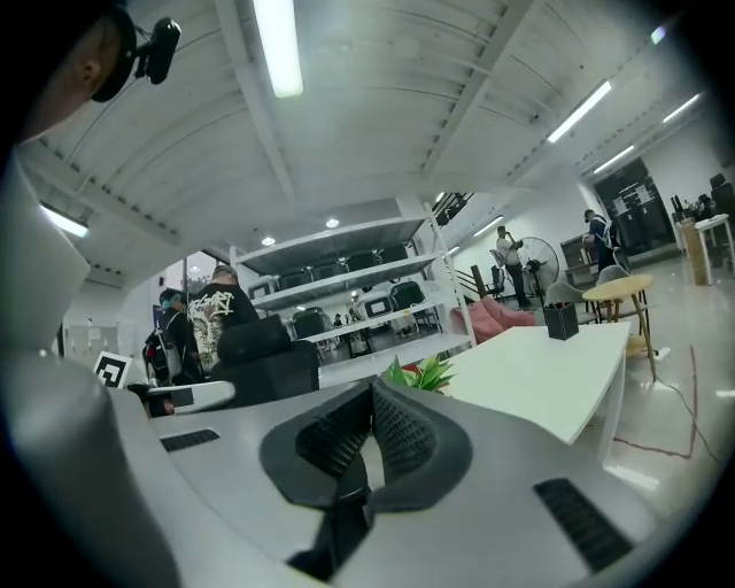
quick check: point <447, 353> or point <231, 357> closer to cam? point <231, 357>
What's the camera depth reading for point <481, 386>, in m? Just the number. 0.44
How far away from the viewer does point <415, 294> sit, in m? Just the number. 1.64
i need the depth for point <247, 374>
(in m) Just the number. 0.64
